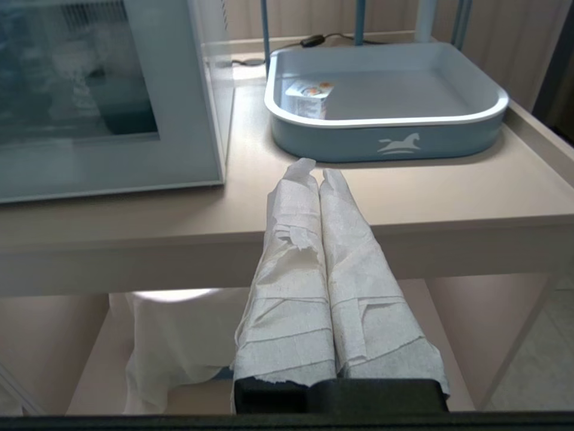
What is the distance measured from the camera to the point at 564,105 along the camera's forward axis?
217.9cm

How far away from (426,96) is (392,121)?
244 millimetres

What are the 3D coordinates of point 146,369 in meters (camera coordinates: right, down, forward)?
(-0.276, 0.301, 0.754)

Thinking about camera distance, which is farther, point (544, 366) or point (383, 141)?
point (544, 366)

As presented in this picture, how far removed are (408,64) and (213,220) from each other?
0.57 m

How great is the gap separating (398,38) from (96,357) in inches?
40.38

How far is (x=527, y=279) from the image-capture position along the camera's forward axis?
592 mm

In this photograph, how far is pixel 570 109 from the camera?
7.006 feet

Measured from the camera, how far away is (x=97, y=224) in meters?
0.46

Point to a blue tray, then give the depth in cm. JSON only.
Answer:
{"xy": [389, 135], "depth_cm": 51.2}

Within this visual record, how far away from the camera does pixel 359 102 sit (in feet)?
2.29

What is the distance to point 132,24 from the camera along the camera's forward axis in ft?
1.21

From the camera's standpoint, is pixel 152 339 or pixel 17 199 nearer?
pixel 17 199

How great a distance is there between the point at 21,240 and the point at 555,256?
65.9cm

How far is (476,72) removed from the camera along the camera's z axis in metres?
0.64

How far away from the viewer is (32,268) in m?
0.46

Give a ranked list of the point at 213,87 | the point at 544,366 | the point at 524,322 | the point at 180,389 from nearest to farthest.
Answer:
the point at 213,87 → the point at 524,322 → the point at 180,389 → the point at 544,366

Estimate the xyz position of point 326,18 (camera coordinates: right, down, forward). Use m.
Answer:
(0.101, -0.505, 0.994)
